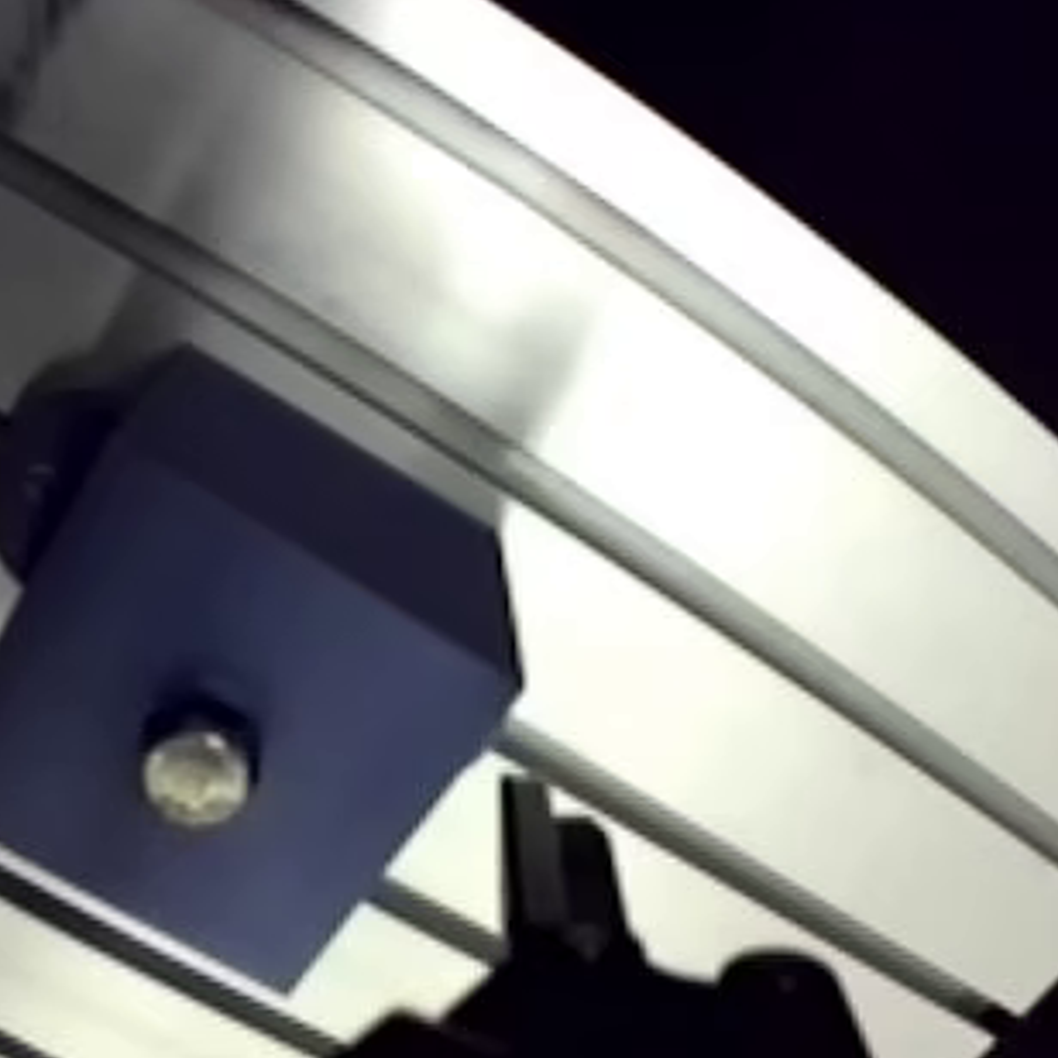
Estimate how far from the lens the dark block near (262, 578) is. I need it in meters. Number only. 0.20
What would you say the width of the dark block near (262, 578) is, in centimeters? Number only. 7
